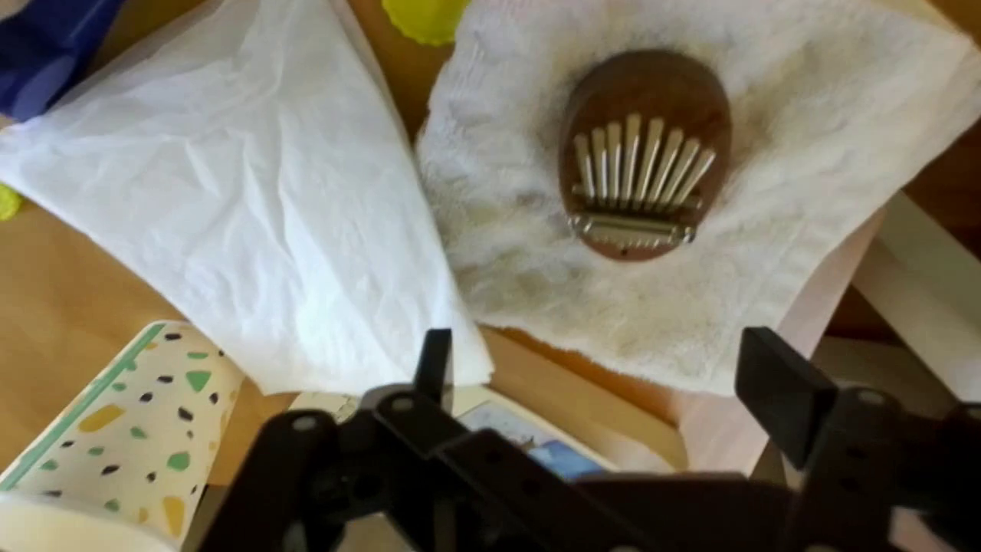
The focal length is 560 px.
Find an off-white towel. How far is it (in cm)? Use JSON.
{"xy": [598, 307], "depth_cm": 22.1}
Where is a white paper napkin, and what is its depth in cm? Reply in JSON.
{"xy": [284, 198], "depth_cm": 22.8}
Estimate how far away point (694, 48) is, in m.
0.159
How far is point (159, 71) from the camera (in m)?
0.195
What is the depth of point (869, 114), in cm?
16.4
